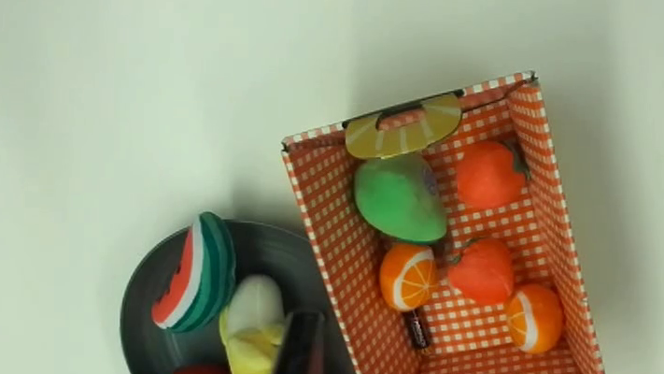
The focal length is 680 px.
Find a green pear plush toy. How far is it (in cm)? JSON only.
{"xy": [399, 204], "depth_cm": 51.7}
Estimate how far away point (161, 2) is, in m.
0.557
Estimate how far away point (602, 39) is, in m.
0.514
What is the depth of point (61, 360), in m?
0.712
